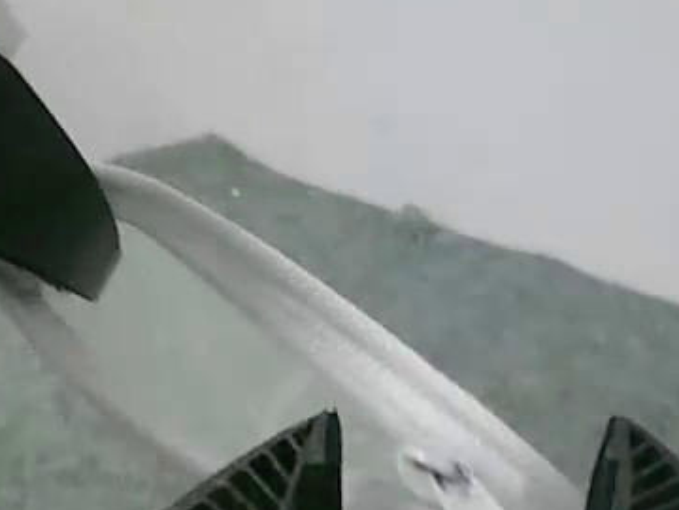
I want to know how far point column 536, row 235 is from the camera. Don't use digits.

Fifty-one centimetres

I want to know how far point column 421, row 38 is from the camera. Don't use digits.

Fifty-two centimetres

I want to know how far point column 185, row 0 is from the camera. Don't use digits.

Sixty-seven centimetres

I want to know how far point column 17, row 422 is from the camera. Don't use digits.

Thirty-nine centimetres

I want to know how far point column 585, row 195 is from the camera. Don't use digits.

Forty-eight centimetres

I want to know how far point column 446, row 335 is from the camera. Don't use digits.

Forty-four centimetres

